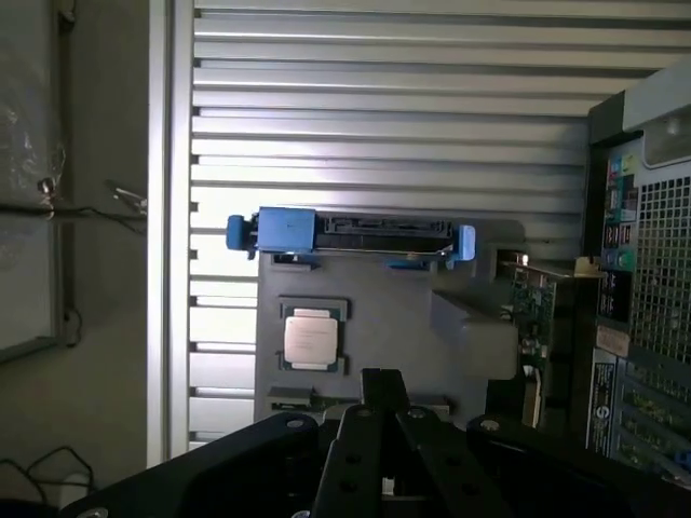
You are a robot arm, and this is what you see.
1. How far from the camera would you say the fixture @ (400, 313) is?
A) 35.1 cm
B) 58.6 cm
A
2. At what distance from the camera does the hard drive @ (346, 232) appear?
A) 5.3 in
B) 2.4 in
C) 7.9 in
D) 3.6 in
C
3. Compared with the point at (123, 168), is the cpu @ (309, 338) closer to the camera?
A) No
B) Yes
B
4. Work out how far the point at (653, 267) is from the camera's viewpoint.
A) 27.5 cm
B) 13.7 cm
A
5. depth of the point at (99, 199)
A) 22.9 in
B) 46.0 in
B
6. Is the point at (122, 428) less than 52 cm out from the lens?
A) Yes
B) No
B
